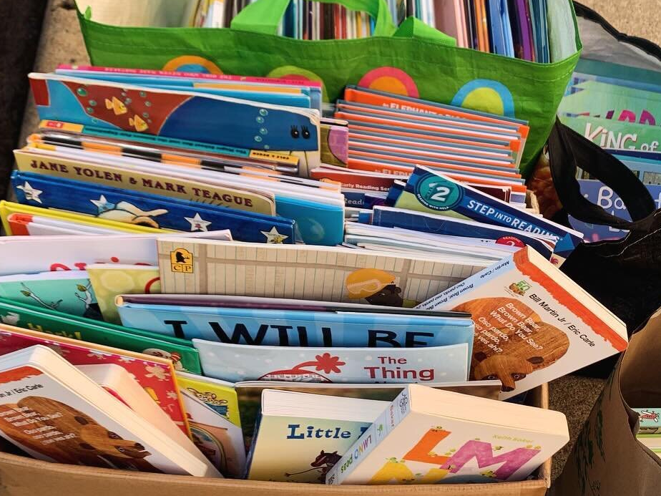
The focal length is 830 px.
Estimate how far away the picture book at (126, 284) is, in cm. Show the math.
Opposite edges: (91, 288), (161, 288)
Physical size ≈ 9.2 cm
Size in the image = 161 - 91 = 70 px
Distance from the camera = focal length * physical size / size in the image = 830 * 9.2 / 70 = 109.1 cm
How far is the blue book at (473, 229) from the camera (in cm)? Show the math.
Opposite edges: (373, 213), (551, 248)
Physical size ≈ 26.7 cm
Size in the image = sqrt((551 - 373)^2 + (248 - 213)^2) = 181 px
Distance from the camera = focal length * physical size / size in the image = 830 * 26.7 / 181 = 122.4 cm
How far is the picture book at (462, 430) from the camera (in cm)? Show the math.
Opposite edges: (352, 445), (569, 440)
Physical size ≈ 26.6 cm
Size in the image = sqrt((569 - 352)^2 + (445 - 440)^2) = 217 px
Distance from the camera = focal length * physical size / size in the image = 830 * 26.6 / 217 = 101.7 cm
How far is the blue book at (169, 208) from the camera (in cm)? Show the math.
Opposite edges: (12, 185), (298, 237)
Physical size ≈ 40.1 cm
Size in the image = sqrt((298 - 12)^2 + (237 - 185)^2) = 291 px
Distance from the camera = focal length * physical size / size in the image = 830 * 40.1 / 291 = 114.4 cm
